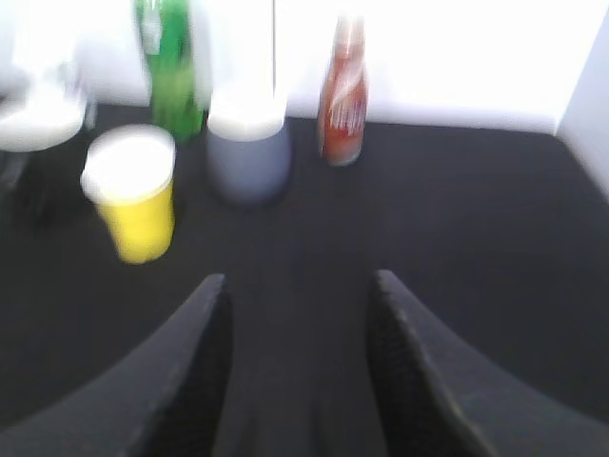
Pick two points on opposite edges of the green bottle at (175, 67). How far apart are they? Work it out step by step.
True size: about 4.7 cm
Endpoints: (150, 71), (193, 65)
Size in pixels = sqrt((193 - 150)^2 + (71 - 65)^2) = 43 px
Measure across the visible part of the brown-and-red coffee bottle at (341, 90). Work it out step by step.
True size: about 4.8 cm
Endpoints: (323, 88), (366, 93)
Size in pixels = sqrt((366 - 323)^2 + (93 - 88)^2) = 43 px
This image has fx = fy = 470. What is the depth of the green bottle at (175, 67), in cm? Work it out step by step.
Depth = focal length * true size / size in pixels = 470 * 4.7 / 43 = 51.4 cm
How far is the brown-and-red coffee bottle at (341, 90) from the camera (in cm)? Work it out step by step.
Depth = focal length * true size / size in pixels = 470 * 4.8 / 43 = 52.5 cm
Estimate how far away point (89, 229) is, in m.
0.41
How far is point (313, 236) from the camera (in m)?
0.41
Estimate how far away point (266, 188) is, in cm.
44.0
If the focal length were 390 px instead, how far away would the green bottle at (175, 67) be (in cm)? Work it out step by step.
Depth = focal length * true size / size in pixels = 390 * 4.7 / 43 = 42.6 cm
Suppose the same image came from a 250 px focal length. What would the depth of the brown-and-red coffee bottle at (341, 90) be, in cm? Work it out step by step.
Depth = focal length * true size / size in pixels = 250 * 4.8 / 43 = 27.9 cm
